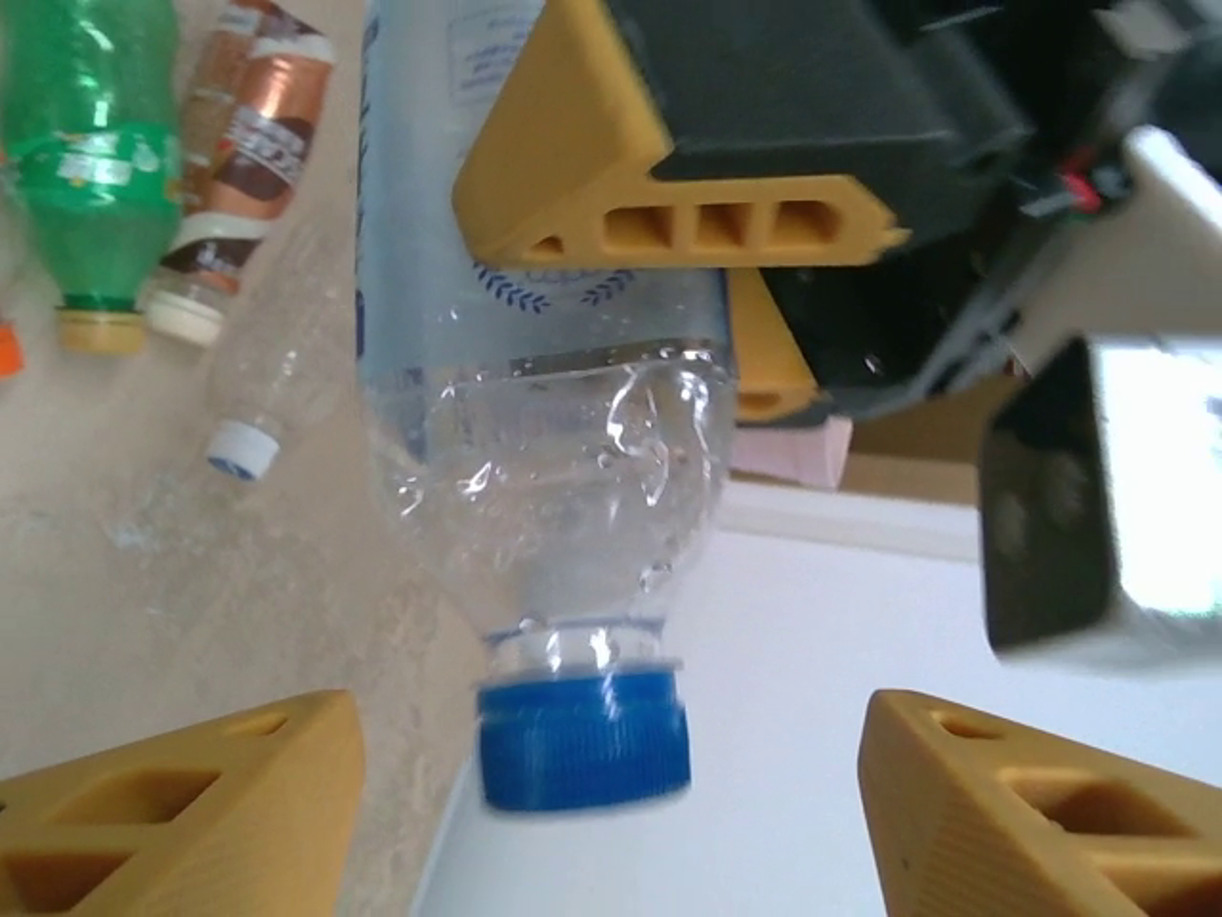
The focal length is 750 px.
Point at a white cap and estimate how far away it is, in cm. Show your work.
Pixel: (243, 449)
Edges: (215, 438), (269, 465)
Apparent size = √((269 - 215)² + (465 - 438)²) = 60 px
Real size ≈ 2.9 cm
Depth = focal length × real size / apparent size = 750 × 2.9 / 60 = 36.2 cm
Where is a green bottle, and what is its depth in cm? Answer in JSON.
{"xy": [90, 119], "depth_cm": 27.9}
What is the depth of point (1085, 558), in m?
0.09
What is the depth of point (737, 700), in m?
0.74
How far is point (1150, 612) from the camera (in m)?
0.09
